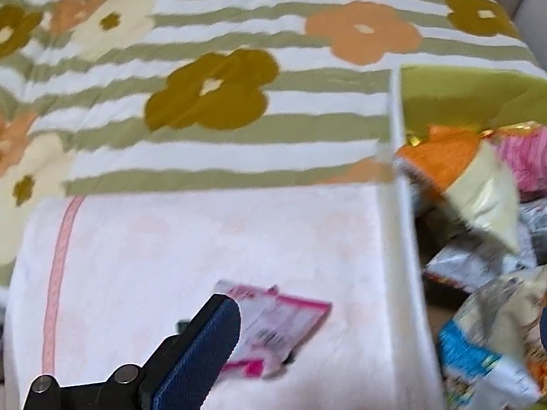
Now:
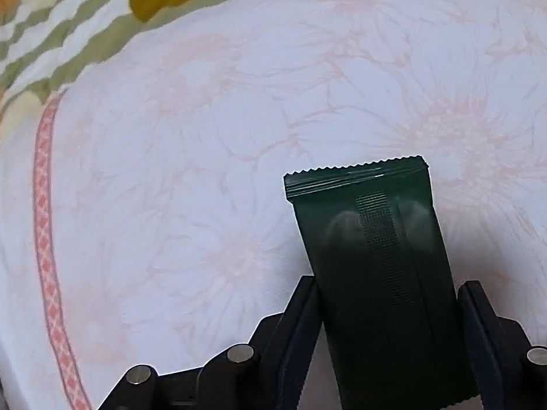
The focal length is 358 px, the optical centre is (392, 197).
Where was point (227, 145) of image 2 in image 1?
[152, 284]
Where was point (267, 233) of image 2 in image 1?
[156, 329]
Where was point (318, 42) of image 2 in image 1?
[205, 247]
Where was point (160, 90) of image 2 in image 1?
[132, 239]
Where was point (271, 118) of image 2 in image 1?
[173, 280]
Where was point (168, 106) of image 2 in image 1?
[133, 250]
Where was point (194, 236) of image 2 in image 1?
[129, 317]
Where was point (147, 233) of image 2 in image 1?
[109, 306]
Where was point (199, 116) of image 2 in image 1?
[145, 264]
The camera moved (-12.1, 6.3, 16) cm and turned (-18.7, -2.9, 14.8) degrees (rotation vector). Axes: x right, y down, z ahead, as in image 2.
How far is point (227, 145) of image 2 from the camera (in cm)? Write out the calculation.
Match in image 1: (152, 284)
Lens distortion: too large to triangulate
Depth ≈ 14.2 cm
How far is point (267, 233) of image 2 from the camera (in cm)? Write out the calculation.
Match in image 1: (156, 329)
Lens distortion: too large to triangulate
Depth ≈ 13.4 cm
